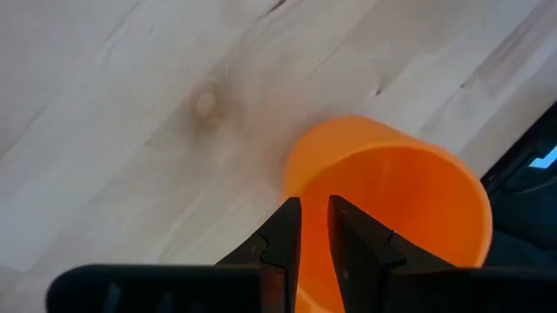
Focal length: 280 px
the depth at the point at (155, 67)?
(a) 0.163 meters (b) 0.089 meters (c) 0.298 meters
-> a
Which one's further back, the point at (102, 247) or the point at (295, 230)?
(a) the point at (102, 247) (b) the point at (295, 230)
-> a
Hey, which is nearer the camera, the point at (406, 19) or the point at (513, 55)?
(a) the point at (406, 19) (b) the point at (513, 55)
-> a
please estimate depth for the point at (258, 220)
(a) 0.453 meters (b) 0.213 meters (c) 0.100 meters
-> b
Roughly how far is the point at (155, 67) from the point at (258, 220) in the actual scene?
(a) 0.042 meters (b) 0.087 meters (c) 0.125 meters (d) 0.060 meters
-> c
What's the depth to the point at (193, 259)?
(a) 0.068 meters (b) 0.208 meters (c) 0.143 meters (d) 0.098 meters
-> b
